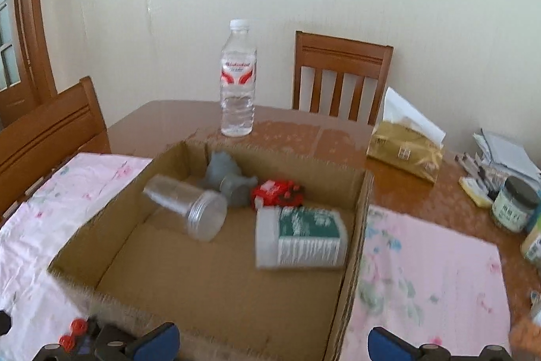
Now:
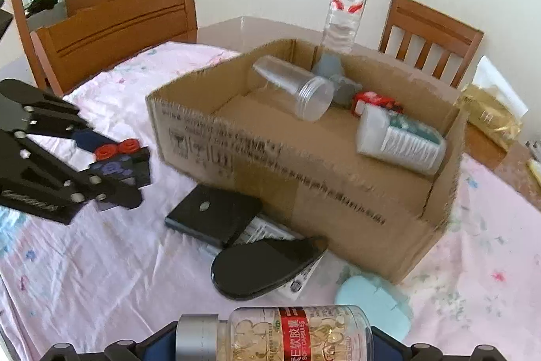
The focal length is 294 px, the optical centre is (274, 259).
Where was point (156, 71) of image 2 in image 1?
[68, 198]
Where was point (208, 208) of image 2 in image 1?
out of view
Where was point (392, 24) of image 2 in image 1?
[301, 65]
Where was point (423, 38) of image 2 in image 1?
[334, 71]
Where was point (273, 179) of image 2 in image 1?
hidden
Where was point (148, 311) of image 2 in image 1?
out of view
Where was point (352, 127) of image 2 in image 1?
[251, 234]
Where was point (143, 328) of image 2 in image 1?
out of view
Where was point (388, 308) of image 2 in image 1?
out of view
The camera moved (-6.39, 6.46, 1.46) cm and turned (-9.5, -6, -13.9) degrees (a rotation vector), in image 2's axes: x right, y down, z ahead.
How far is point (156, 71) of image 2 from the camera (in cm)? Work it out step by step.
In image 1: (68, 198)
Lens distortion: too large to triangulate
Estimated depth ≈ 36.9 cm
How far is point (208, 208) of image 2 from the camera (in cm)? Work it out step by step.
In image 1: out of view, so can't triangulate
Estimated depth ≈ 22.3 cm
